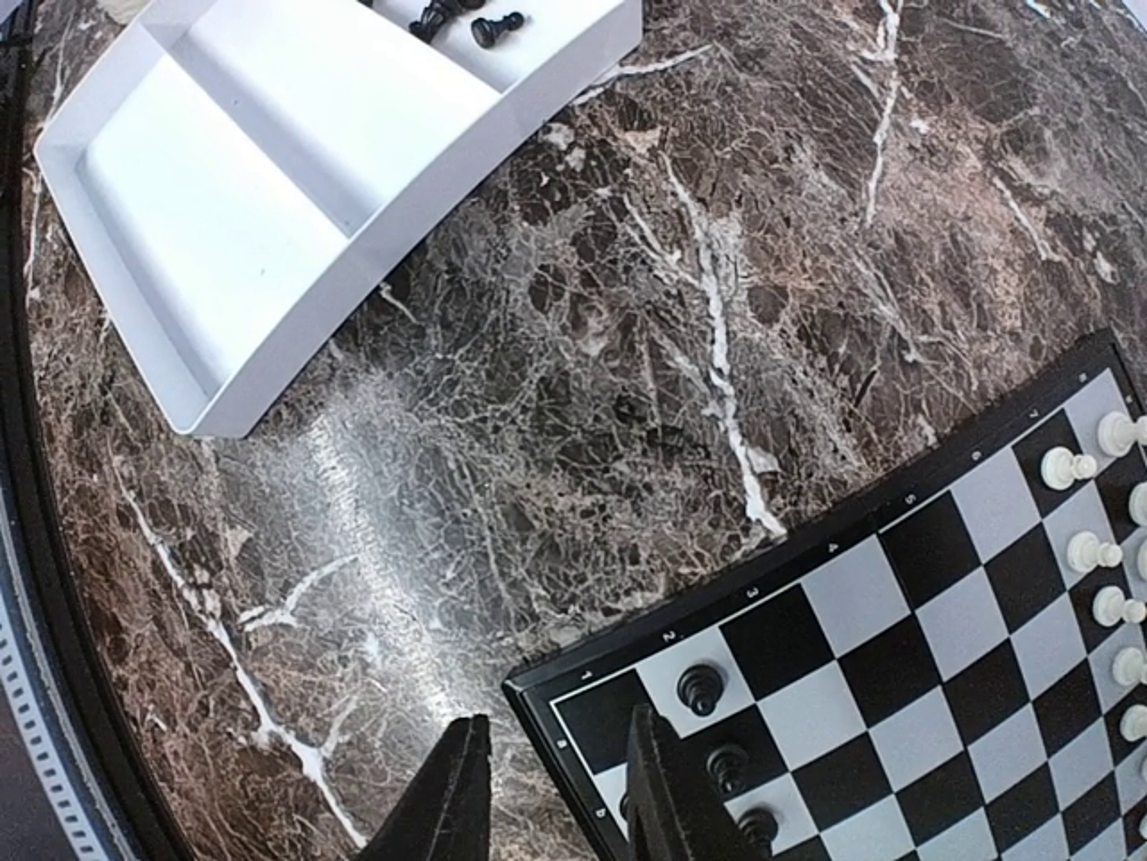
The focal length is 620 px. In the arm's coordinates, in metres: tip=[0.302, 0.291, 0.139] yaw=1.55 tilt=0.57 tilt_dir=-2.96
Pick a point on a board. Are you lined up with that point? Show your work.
Board: pixel (922, 704)
Going straight down, the gripper lands at: (605, 613)
Error right in the image ≈ 0.117 m
Error up in the image ≈ -0.037 m
Image right, in the arm's axes = (cos(yaw), sin(yaw)) = (cos(1.55), sin(1.55)) = (0.021, 1.000)
Image up, in the arm's axes = (-sin(yaw), cos(yaw)) = (-1.000, 0.021)
Move = error right × image right + error up × image up = 0.117 × (0.021, 1.000) + (-0.037) × (-1.000, 0.021) = (0.039, 0.116) m
Goal = tip + move = (0.302, 0.291) + (0.039, 0.116) = (0.341, 0.407) m
Distance to move = √(0.039² + 0.116²) = 0.122 m
Lined up (within 0.02 m)? 0.122 ≥ 0.02, so no
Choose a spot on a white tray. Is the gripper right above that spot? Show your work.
White tray: pixel (253, 153)
Going straight down, the gripper lands at: (605, 613)
Error right in the image ≈ -0.169 m
Error up in the image ≈ 0.212 m
Image right, in the arm's axes = (cos(yaw), sin(yaw)) = (cos(1.55), sin(1.55)) = (0.021, 1.000)
Image up, in the arm's axes = (-sin(yaw), cos(yaw)) = (-1.000, 0.021)
Move = error right × image right + error up × image up = -0.169 × (0.021, 1.000) + 0.212 × (-1.000, 0.021) = (-0.216, -0.165) m
Goal = tip + move = (0.302, 0.291) + (-0.216, -0.165) = (0.086, 0.126) m
Distance to move = √((-0.216)² + (-0.165)²) = 0.272 m
Lined up (within 0.02 m)? 0.272 ≥ 0.02, so no
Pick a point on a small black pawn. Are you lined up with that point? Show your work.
Small black pawn: pixel (488, 31)
Going straight down, the gripper lands at: (605, 613)
Error right in the image ≈ -0.045 m
Error up in the image ≈ 0.249 m
Image right, in the arm's axes = (cos(yaw), sin(yaw)) = (cos(1.55), sin(1.55)) = (0.021, 1.000)
Image up, in the arm's axes = (-sin(yaw), cos(yaw)) = (-1.000, 0.021)
Move = error right × image right + error up × image up = -0.045 × (0.021, 1.000) + 0.249 × (-1.000, 0.021) = (-0.250, -0.040) m
Goal = tip + move = (0.302, 0.291) + (-0.250, -0.040) = (0.052, 0.251) m
Distance to move = √((-0.250)² + (-0.040)²) = 0.253 m
Lined up (within 0.02 m)? 0.253 ≥ 0.02, so no
